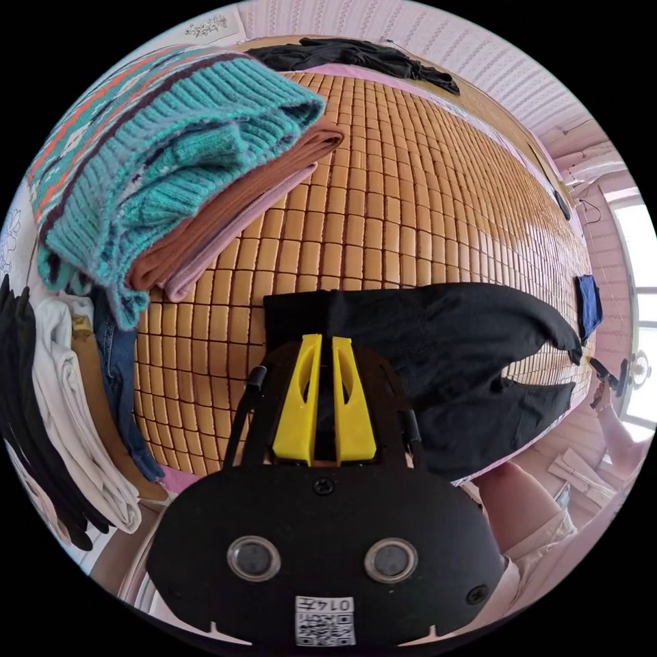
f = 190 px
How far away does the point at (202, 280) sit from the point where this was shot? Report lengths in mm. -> 226 mm
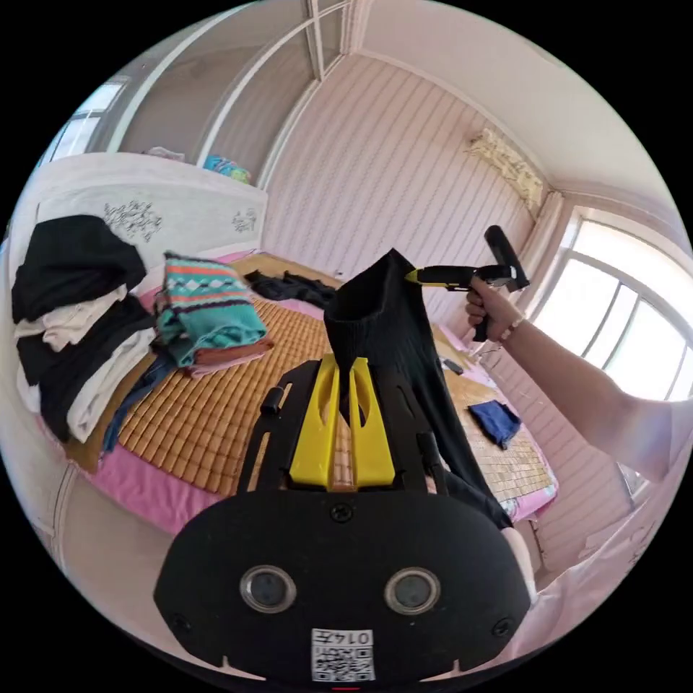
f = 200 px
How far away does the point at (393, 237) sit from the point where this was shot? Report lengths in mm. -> 2072 mm
